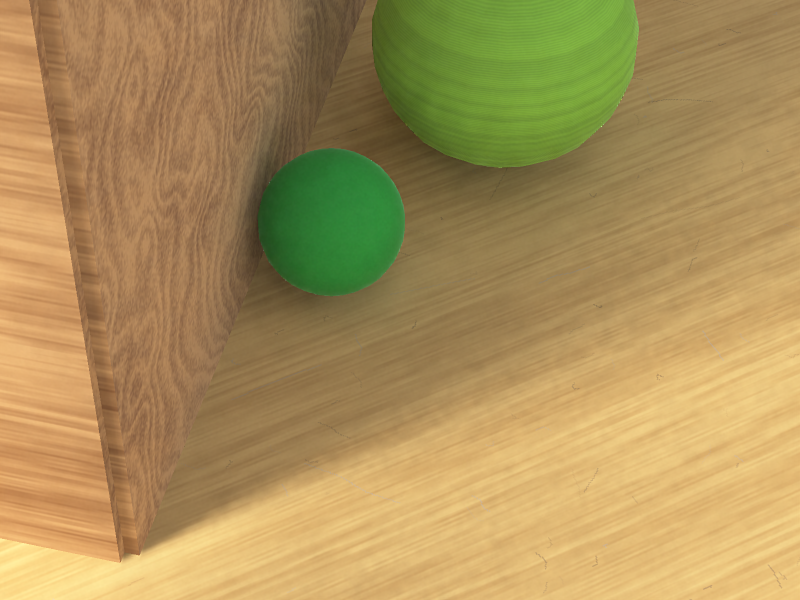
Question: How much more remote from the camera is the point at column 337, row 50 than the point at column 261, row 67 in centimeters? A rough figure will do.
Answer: approximately 9 centimeters

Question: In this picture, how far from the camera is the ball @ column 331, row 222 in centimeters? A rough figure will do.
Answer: approximately 55 centimeters

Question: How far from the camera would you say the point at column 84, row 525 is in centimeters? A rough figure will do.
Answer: approximately 51 centimeters

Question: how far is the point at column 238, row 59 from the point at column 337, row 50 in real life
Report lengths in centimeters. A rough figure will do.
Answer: approximately 12 centimeters

